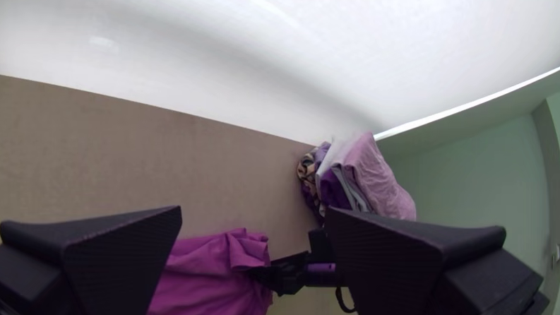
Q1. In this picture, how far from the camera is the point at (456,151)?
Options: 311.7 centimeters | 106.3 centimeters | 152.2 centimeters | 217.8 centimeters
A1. 152.2 centimeters

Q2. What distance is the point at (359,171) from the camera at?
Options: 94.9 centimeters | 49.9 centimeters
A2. 49.9 centimeters

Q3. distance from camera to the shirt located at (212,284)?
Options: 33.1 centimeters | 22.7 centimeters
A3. 33.1 centimeters

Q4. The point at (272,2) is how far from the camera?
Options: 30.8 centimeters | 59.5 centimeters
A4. 30.8 centimeters

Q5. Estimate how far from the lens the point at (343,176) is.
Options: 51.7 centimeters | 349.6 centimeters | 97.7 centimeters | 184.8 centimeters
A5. 51.7 centimeters

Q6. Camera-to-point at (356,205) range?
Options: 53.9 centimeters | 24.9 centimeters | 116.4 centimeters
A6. 53.9 centimeters

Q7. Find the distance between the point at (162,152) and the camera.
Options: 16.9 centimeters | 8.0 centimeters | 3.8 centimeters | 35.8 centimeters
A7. 35.8 centimeters

